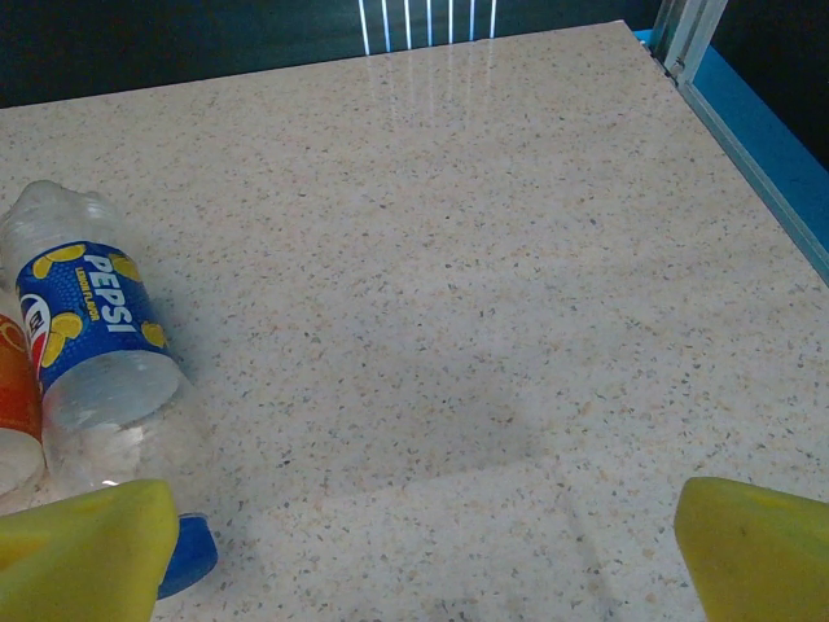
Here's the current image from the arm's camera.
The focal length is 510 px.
| the orange-label bottle located at (x=18, y=389) or the small bottle located at (x=122, y=408) closer to end-of-arm tool | the small bottle |
